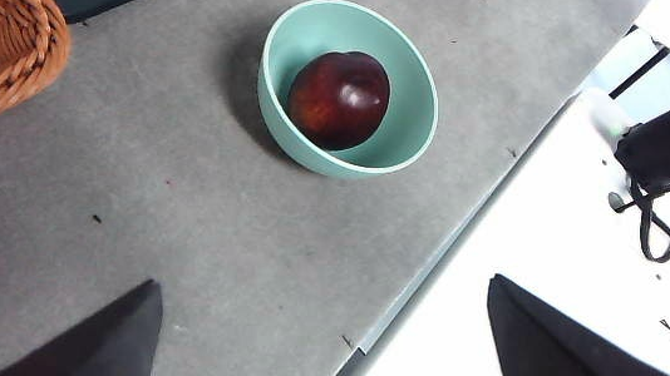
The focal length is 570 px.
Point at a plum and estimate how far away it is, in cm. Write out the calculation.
Pixel: (339, 99)
Edges: (307, 65), (373, 130)
Size in the image = sqrt((373 - 307)^2 + (130 - 65)^2) = 93 px
Physical size: about 5.8 cm
Depth = focal length * physical size / size in the image = 570 * 5.8 / 93 = 35.5 cm
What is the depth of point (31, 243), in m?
0.287
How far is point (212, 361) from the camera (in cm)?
30.2
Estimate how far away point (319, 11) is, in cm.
36.7
